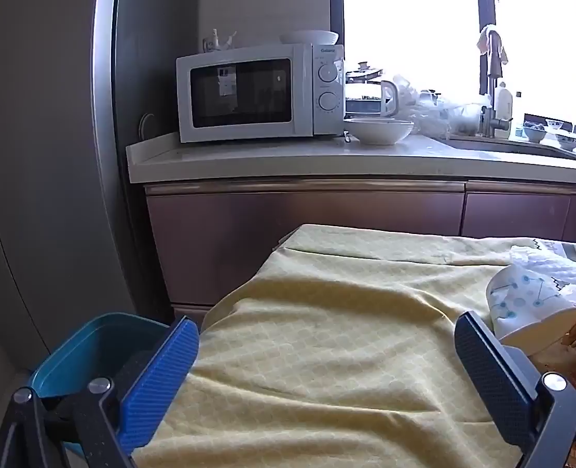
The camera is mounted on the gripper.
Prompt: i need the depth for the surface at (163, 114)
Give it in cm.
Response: About 82.2 centimeters from the camera.

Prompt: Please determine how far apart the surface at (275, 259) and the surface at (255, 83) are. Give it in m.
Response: The distance is about 0.551 meters.

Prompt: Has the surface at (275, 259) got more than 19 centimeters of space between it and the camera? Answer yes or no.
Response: yes

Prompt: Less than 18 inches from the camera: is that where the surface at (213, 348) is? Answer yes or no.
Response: yes

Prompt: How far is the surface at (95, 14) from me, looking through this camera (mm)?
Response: It's about 444 millimeters away.

